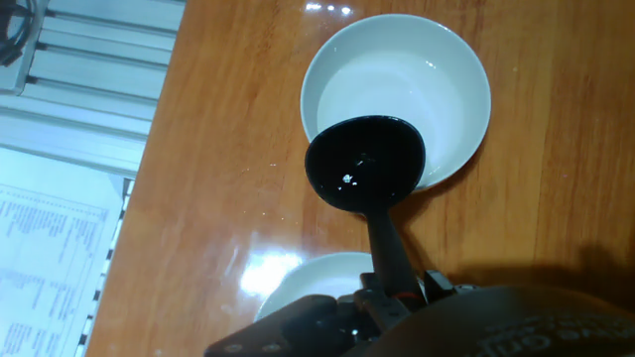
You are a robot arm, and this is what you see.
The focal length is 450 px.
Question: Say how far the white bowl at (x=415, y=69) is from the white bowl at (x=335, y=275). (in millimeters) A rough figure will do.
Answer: The distance is about 238 millimetres.

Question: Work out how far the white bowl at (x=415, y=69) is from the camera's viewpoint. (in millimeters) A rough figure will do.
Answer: That's 493 millimetres.

